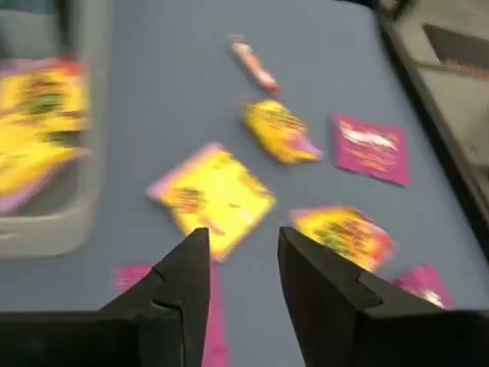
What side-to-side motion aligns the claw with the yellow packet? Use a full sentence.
Measured sideways from the fingers, the position of the yellow packet is 0.5 inches to the left.
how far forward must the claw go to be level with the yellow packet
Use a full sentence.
Looking down the gripper's axis, the fingertips are behind the yellow packet by 6.0 inches.
